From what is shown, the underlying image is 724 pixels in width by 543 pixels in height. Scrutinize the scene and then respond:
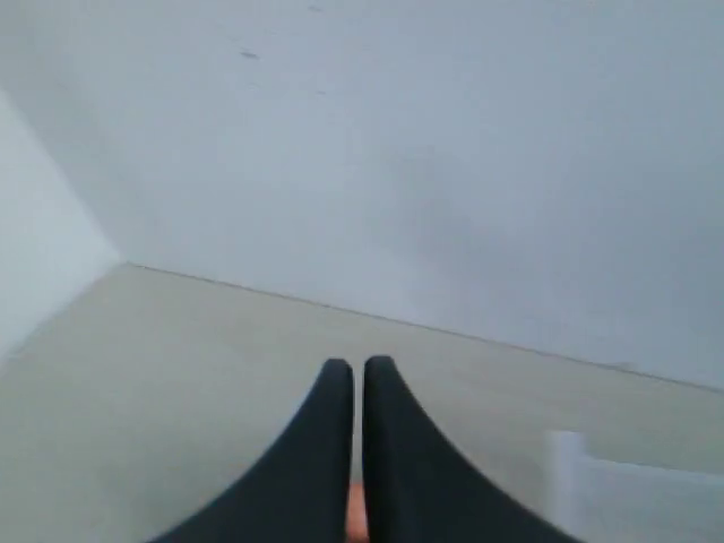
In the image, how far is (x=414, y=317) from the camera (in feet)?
1.94

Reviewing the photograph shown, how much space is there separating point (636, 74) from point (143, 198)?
0.57 metres

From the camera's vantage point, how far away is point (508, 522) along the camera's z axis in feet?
0.21

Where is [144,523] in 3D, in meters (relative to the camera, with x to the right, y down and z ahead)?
(-0.194, 0.246, 0.505)

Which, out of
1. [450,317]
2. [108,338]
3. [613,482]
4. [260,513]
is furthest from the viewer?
[108,338]

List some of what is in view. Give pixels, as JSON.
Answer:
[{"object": "clear box", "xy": [566, 451]}]

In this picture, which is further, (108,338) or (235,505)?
(108,338)

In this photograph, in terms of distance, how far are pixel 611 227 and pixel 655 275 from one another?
0.05 metres

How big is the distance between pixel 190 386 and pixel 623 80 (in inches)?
20.45

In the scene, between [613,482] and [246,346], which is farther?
[246,346]

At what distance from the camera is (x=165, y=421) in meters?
0.59

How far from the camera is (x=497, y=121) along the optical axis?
1.303ft

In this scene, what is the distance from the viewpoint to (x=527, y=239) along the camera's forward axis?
1.480ft

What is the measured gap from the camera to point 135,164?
0.66 metres

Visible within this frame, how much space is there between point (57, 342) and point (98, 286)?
0.373 ft

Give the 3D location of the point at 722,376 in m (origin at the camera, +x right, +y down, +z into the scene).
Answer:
(0.288, 0.102, 0.448)

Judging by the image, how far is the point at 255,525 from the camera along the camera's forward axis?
0.06m

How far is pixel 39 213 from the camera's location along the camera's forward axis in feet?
2.51
